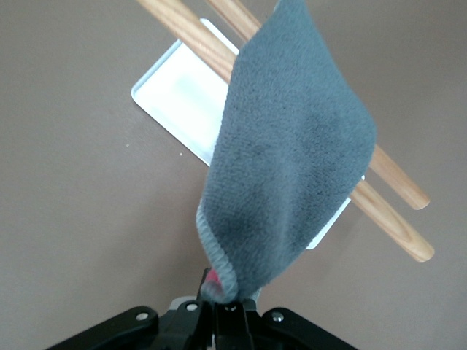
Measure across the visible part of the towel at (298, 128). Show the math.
True span ~ 13.3 cm
Opposite edges: (257, 293), (321, 37)
Span in the image = sqrt((321 - 257)**2 + (293 - 37)**2) = 264 px
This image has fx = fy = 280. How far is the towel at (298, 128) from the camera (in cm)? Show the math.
Depth = focal length * true span / span in the image = 280 * 13.3 / 264 = 14.1 cm
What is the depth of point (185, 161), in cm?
27.4
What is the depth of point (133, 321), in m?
0.105
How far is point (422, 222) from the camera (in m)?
0.338
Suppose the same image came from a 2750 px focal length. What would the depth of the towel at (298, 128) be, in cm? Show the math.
Depth = focal length * true span / span in the image = 2750 * 13.3 / 264 = 138.5 cm
